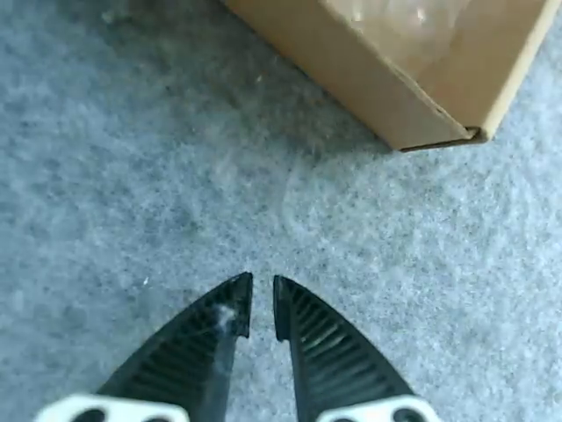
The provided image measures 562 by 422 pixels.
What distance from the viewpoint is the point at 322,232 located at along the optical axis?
0.474ft

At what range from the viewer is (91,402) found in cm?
7.4

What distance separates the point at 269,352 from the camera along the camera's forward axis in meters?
0.139

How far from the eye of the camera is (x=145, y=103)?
121 mm

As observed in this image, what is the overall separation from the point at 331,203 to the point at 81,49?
9.2 centimetres

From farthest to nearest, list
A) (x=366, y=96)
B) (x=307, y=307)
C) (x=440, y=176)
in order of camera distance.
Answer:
1. (x=440, y=176)
2. (x=366, y=96)
3. (x=307, y=307)

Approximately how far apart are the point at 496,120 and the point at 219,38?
92 millimetres

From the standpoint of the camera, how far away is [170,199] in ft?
0.411

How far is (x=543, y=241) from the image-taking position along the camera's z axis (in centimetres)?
18.5

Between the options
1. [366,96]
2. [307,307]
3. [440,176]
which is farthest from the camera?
[440,176]

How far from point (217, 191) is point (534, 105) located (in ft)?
0.484

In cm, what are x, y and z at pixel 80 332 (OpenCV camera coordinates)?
(-6.2, 3.6, 11.8)

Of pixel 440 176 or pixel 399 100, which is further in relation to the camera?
pixel 440 176

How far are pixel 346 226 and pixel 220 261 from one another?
0.048m

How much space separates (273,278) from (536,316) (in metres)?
0.134

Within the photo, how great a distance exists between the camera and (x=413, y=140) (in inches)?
5.61

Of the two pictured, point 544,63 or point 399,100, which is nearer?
point 399,100

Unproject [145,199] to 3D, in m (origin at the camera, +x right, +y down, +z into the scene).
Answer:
(-0.045, -0.004, 0.123)

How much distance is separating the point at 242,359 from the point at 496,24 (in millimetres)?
151

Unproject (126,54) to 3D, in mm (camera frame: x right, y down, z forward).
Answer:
(-49, -47, 119)

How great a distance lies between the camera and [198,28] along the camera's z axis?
126mm

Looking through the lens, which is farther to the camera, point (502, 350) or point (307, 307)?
point (502, 350)

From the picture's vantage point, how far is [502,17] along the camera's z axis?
144 mm
